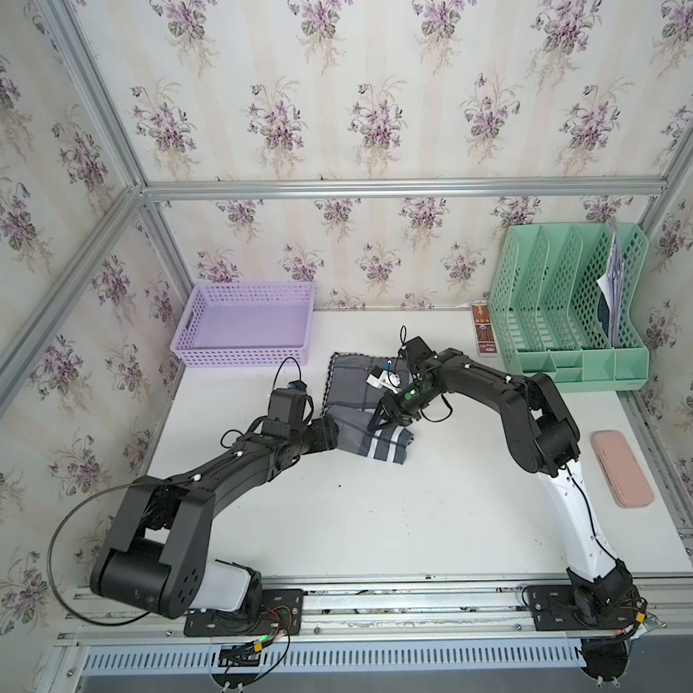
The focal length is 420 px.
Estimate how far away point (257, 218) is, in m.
1.05
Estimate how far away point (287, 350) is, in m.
1.05
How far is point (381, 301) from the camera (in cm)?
124.8
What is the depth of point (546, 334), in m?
1.18
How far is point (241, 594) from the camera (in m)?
0.63
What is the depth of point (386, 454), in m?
0.91
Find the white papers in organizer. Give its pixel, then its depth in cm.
(610, 283), 93.1 cm
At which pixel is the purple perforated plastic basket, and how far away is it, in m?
(219, 320), 1.223 m
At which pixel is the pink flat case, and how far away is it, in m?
(630, 488), 0.874 m
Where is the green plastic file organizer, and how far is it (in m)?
(567, 301), 1.097 m
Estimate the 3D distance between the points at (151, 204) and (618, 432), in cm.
119.4
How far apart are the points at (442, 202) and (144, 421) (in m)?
0.88
